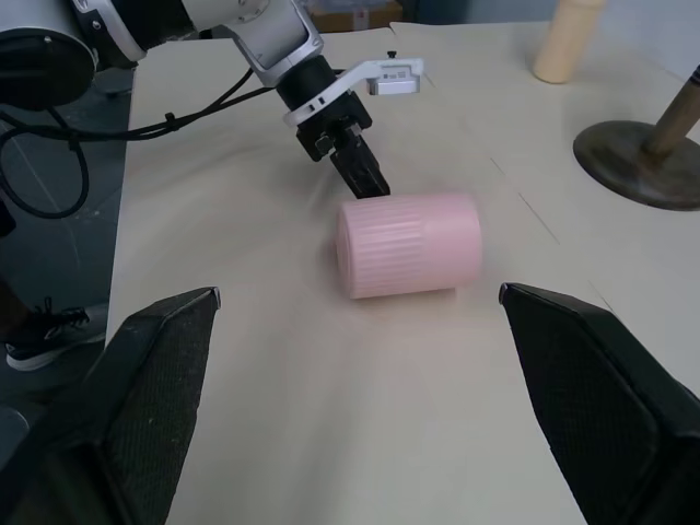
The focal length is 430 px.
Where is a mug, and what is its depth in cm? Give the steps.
Pixel: (410, 244)
Endpoints: (337, 251), (481, 235)
Apparent size = √((481 − 337)² + (251 − 235)²) = 145 px
Actual size ≈ 10.1 cm
Distance from the camera = focal length × actual size ÷ apparent size = 430 × 10.1 ÷ 145 = 30.0 cm
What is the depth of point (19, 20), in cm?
24.4
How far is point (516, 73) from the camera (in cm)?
60.4
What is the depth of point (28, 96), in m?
0.270
